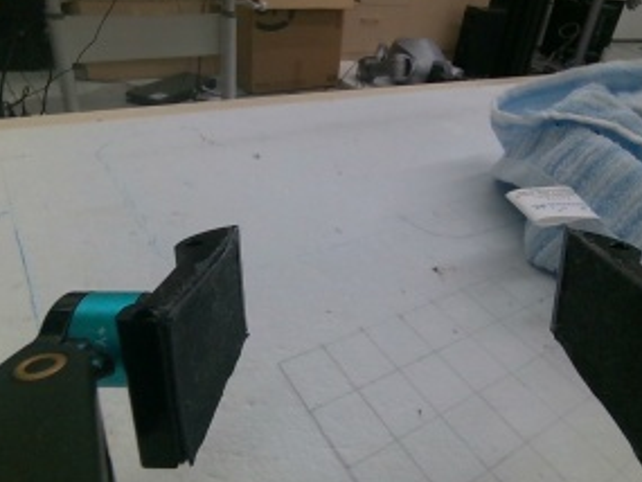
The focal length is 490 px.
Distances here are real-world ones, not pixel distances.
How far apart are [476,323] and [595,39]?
12.759ft

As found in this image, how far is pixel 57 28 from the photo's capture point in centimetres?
162.5

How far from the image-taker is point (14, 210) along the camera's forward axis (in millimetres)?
257

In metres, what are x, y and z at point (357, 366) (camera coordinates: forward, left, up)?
(0.189, -0.014, -0.048)

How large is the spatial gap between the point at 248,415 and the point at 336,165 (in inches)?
8.16

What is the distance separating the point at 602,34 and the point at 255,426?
4.002m

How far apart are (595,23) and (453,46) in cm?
107.1

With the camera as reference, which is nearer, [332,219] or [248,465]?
[248,465]

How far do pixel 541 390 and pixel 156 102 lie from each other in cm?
215.0

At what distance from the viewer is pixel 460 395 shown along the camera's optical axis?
18.0 centimetres

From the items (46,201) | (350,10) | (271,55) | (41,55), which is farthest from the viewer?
(350,10)

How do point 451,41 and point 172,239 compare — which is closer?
point 172,239

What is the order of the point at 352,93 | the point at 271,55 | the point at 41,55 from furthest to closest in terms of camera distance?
the point at 271,55 → the point at 41,55 → the point at 352,93

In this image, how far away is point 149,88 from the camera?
2187 millimetres

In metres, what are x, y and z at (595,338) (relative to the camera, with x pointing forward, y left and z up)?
(0.088, -0.051, -0.018)

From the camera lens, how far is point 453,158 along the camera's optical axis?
369 millimetres

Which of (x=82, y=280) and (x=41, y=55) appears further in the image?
(x=41, y=55)

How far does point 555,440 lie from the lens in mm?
167

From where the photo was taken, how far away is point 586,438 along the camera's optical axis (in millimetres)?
168

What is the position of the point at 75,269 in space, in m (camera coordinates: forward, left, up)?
(0.222, 0.108, -0.012)

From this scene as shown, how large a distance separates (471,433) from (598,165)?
0.160m

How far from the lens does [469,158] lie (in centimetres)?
37.2

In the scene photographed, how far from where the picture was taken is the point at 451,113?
459 millimetres
